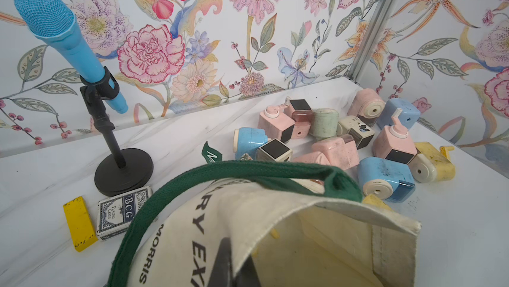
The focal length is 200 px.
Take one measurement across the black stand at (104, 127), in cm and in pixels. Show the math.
Physical size ≈ 19.7 cm
Opposite edges: (84, 79), (131, 190)
Apparent size = sqrt((131 - 84)^2 + (190 - 79)^2) = 121 px
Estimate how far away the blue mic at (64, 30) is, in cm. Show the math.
Physical size ≈ 4.2 cm
Opposite edges: (49, 45), (76, 19)
Apparent size = sqrt((76 - 49)^2 + (45 - 19)^2) = 37 px
Distance = focal length * physical size / apparent size = 200 * 4.2 / 37 = 22.7 cm
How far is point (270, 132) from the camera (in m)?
0.469
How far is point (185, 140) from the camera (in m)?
0.495
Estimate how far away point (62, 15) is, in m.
0.224
